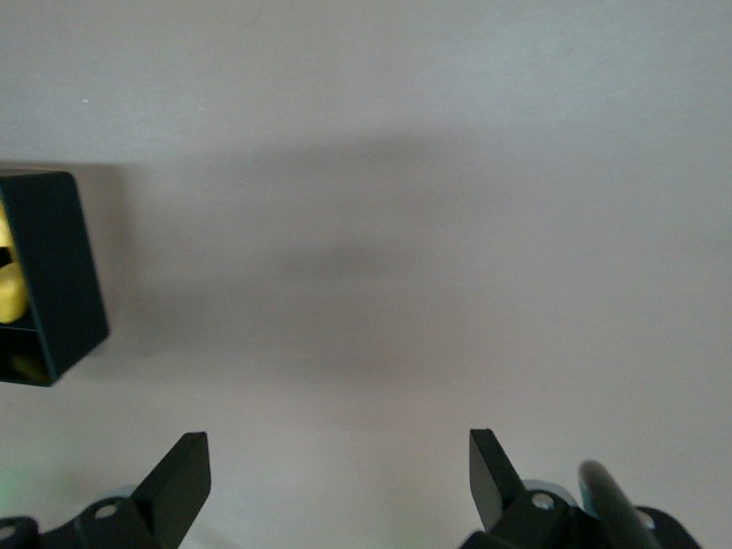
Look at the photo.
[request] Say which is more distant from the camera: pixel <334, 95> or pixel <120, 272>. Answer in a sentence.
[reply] Of pixel <334, 95> and pixel <120, 272>, the more distant from the viewpoint is pixel <120, 272>.
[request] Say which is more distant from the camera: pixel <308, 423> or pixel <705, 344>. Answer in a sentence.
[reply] Of pixel <308, 423> and pixel <705, 344>, the more distant from the viewpoint is pixel <308, 423>.
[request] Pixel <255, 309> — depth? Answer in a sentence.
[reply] The distance from the camera to pixel <255, 309> is 0.544 metres.
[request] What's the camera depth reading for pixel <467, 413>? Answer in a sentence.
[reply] The camera sees pixel <467, 413> at a depth of 0.539 metres.
